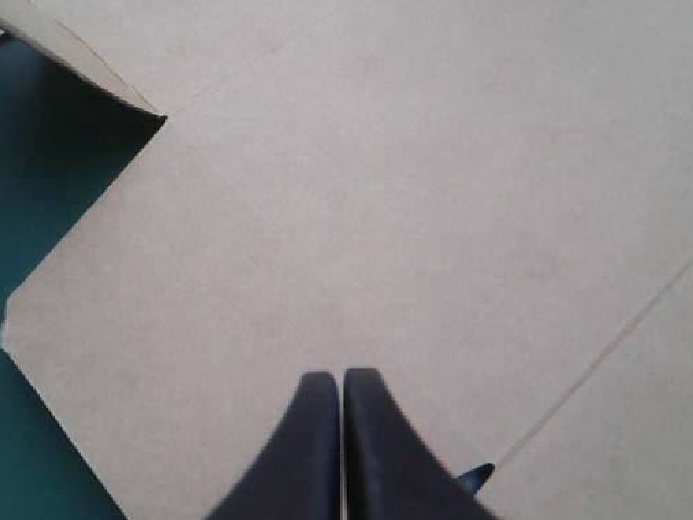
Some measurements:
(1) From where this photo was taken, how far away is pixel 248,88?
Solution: ~0.299 m
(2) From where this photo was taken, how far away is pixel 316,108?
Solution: ~0.297 m
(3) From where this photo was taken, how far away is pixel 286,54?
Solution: ~0.308 m
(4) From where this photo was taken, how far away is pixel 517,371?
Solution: ~0.254 m
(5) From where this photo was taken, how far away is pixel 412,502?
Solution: ~0.077 m
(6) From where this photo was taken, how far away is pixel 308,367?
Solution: ~0.249 m
